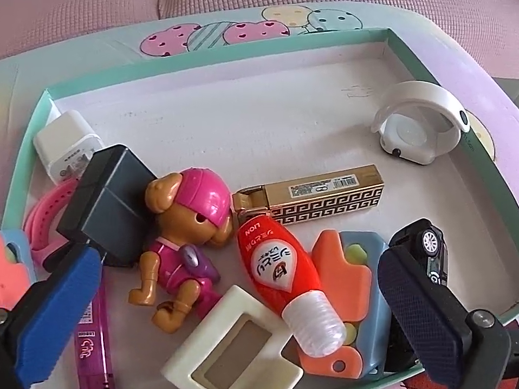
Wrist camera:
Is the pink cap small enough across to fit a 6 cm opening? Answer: yes
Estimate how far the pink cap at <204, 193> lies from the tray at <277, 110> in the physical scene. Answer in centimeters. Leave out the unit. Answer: 10.3
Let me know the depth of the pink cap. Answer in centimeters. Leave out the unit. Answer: 15.4
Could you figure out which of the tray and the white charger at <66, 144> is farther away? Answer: tray
